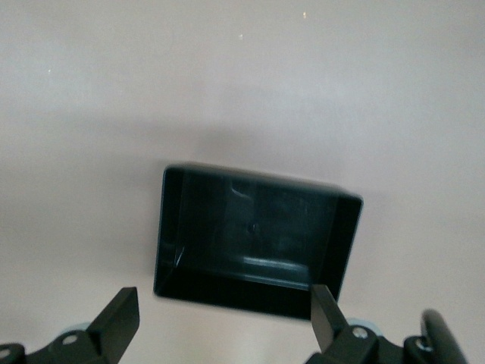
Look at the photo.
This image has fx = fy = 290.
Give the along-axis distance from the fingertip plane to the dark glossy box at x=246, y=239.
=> 411 mm
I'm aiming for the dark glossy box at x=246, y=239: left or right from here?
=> right
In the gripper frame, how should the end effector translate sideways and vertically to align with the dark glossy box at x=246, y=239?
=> right by 19 mm, then down by 100 mm
